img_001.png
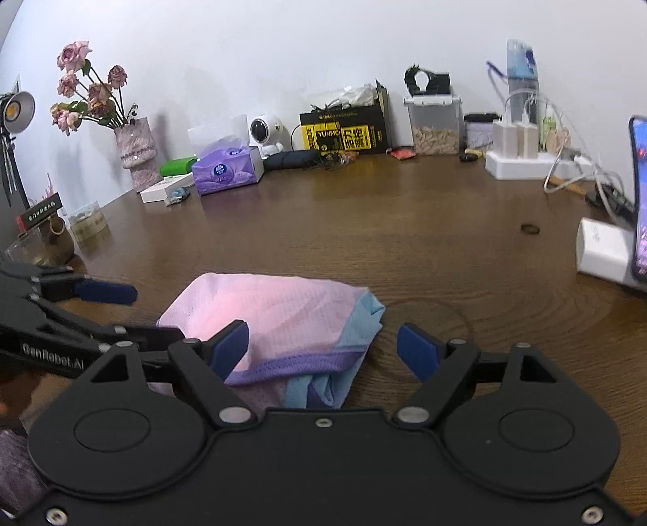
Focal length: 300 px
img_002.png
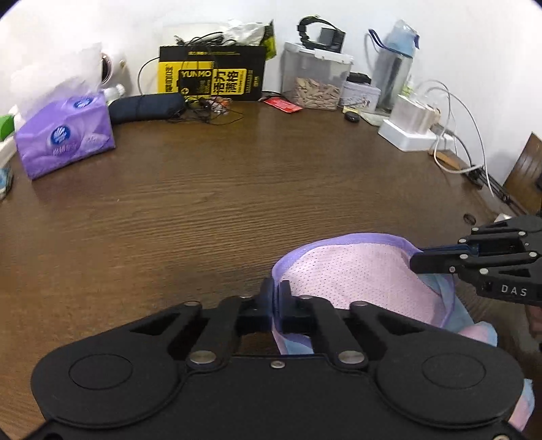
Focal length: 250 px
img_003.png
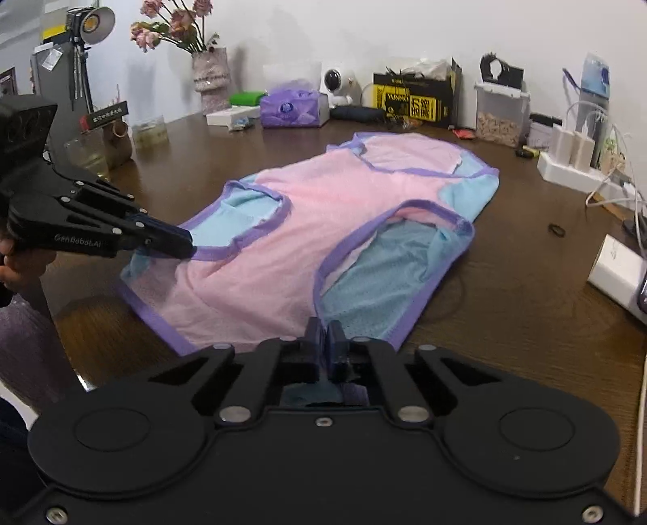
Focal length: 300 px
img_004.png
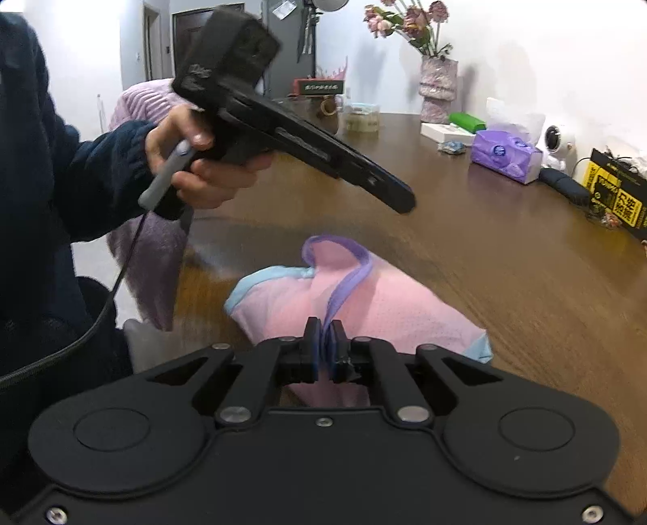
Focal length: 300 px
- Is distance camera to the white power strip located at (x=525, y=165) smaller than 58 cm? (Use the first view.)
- Yes
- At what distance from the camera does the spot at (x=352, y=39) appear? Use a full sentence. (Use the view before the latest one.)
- The camera is separated from the spot at (x=352, y=39) by 64.0 cm.
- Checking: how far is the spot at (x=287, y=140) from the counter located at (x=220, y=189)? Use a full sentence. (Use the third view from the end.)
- The direct distance between the spot at (x=287, y=140) and the counter located at (x=220, y=189) works out to 14.0 cm.
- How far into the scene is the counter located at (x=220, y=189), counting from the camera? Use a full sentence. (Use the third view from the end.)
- The z-distance from the camera to the counter located at (x=220, y=189) is 23.6 cm.
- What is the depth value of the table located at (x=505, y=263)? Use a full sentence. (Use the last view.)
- Looking through the camera, the table located at (x=505, y=263) is about 27.5 cm away.
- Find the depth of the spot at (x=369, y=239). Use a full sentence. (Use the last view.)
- The distance between the camera and the spot at (x=369, y=239) comes out to 30.9 cm.
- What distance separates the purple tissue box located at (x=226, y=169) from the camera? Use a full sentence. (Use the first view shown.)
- The depth of the purple tissue box located at (x=226, y=169) is 55.8 cm.
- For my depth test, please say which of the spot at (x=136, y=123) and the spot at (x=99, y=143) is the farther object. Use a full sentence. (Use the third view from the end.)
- Measured from the camera, the farther of the spot at (x=136, y=123) and the spot at (x=99, y=143) is the spot at (x=136, y=123).
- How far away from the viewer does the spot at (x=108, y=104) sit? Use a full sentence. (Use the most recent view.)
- Along the camera's viewing axis, the spot at (x=108, y=104) is 239.1 cm out.
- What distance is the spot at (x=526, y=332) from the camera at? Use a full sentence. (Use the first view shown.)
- Along the camera's viewing axis, the spot at (x=526, y=332) is 16.6 cm out.
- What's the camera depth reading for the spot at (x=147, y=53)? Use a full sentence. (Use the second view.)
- The camera sees the spot at (x=147, y=53) at a depth of 35.1 cm.
